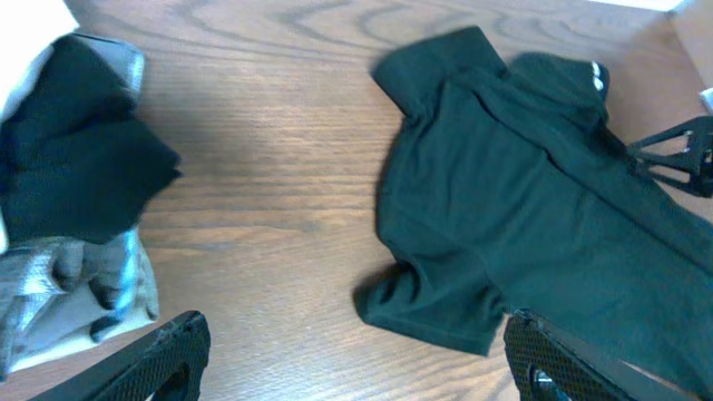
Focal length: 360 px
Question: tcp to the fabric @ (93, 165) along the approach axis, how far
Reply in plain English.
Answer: Looks like 131 millimeters.

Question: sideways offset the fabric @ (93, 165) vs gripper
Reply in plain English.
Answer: Estimate: 159 millimeters to the left.

